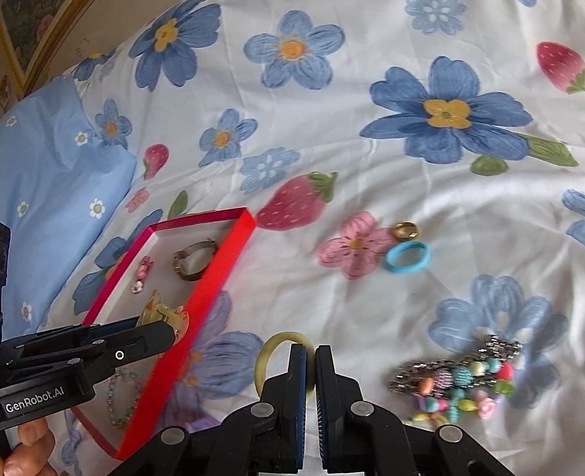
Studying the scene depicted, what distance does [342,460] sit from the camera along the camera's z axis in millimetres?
55

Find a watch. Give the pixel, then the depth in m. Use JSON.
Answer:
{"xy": [194, 258], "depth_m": 0.340}

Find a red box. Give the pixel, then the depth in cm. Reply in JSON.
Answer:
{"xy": [212, 294], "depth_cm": 27.1}

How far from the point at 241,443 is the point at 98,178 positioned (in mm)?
796

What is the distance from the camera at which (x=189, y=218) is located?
1.248 ft

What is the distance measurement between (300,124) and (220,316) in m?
0.39

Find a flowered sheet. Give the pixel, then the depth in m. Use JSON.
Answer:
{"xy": [442, 200], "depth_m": 0.271}

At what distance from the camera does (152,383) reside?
0.20 meters

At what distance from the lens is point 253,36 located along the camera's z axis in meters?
0.46

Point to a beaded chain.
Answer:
(120,402)

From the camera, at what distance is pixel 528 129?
0.998 ft

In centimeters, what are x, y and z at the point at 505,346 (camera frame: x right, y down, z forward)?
(14.7, 7.0, 15.0)

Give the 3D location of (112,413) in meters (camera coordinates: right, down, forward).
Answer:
(-0.190, 0.170, 0.214)

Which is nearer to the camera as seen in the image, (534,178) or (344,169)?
(534,178)

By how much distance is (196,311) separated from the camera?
24.9 centimetres

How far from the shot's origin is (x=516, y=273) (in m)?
0.18

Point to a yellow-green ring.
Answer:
(264, 360)

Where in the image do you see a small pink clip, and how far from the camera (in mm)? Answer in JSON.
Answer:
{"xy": [142, 275], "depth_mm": 360}

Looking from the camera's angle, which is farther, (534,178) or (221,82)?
(221,82)

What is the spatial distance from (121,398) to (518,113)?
65.3 cm

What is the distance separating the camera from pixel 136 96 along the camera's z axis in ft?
1.96

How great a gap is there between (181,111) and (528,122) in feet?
2.23

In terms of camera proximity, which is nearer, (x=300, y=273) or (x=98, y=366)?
(x=98, y=366)
